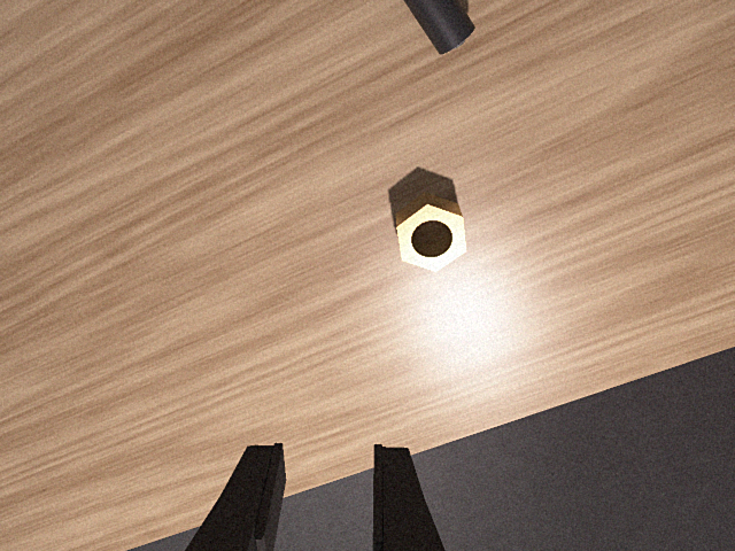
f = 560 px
Input: Where along the depth axis is pixel (x=287, y=214), counting from the camera? In centimeters, please. A rough figure will do. Leave out the unit.
Output: 23
Input: How much distance separates the camera from the nut at (x=438, y=248)? In centimeters, please. A rough figure will do. Leave out the unit.
Output: 23
Input: Let me know the depth of pixel (x=261, y=179). In centimeters, please. A rough figure will do. Leave out the unit.
Output: 22
